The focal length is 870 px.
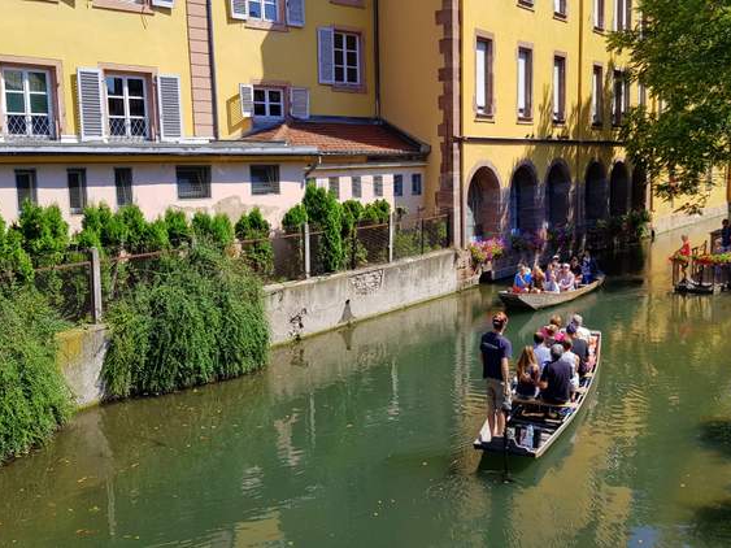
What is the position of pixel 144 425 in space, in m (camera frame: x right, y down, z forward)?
(-3.42, 2.34, 13.68)

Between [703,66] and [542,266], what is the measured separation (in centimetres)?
794

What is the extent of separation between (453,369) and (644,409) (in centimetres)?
405

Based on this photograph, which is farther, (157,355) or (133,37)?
(133,37)

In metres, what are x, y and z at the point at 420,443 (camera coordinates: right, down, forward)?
(0.79, 2.44, 12.59)

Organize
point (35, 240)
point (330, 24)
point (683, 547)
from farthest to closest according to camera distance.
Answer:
point (330, 24), point (35, 240), point (683, 547)

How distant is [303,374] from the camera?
650 inches

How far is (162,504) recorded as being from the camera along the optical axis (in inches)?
427

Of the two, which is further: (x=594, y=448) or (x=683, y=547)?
(x=594, y=448)

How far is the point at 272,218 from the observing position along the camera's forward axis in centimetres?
2048

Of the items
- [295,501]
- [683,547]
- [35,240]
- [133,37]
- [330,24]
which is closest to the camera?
[683,547]

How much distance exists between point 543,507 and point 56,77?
14222 mm

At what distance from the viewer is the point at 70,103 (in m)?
19.3

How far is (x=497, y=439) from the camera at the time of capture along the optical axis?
11.1 meters

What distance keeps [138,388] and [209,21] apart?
10.7m

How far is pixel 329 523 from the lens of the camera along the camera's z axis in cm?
1010

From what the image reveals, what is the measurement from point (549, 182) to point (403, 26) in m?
8.92

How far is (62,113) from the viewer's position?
1916 cm

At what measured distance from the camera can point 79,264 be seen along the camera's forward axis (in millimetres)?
14540

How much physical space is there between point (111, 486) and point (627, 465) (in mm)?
6751

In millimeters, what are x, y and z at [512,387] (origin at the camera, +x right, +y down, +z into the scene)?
(2146, 1661, 12711)

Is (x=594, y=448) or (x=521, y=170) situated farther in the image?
(x=521, y=170)

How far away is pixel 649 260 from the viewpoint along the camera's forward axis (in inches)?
1207
